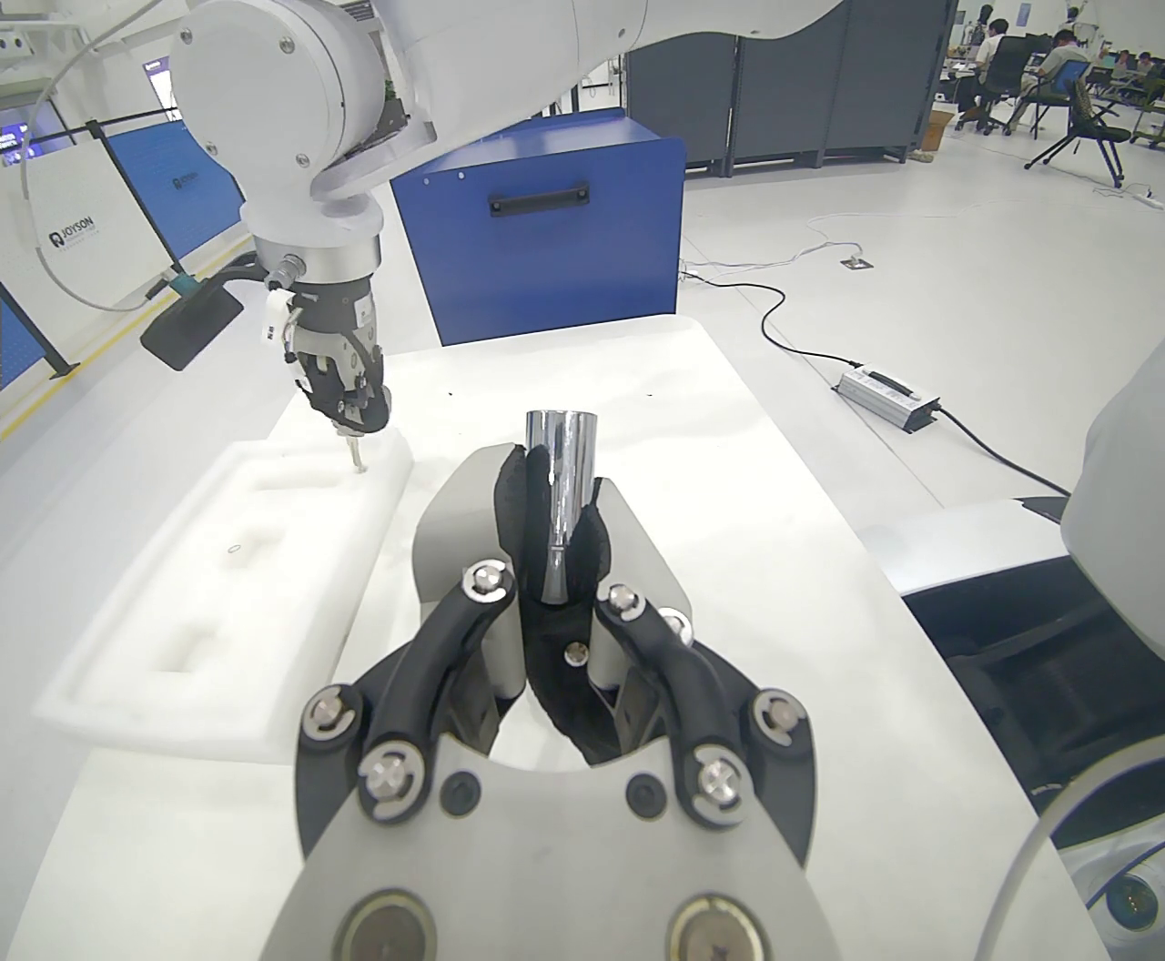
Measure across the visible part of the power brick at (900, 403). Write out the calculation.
Real size ≈ 29.4 cm
Endpoints: (842, 375), (934, 420)
Size in pixels = √((934 - 842)² + (420 - 375)²) = 102 px
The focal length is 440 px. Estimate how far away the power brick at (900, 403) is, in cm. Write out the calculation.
Distance = focal length · real size / size in pixels = 440 · 29.4 / 102 = 126.8 cm
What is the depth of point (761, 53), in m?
3.06
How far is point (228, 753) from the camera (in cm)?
24.7
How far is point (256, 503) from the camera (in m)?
0.41
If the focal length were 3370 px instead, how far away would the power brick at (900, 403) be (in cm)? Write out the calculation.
Distance = focal length · real size / size in pixels = 3370 · 29.4 / 102 = 971.4 cm
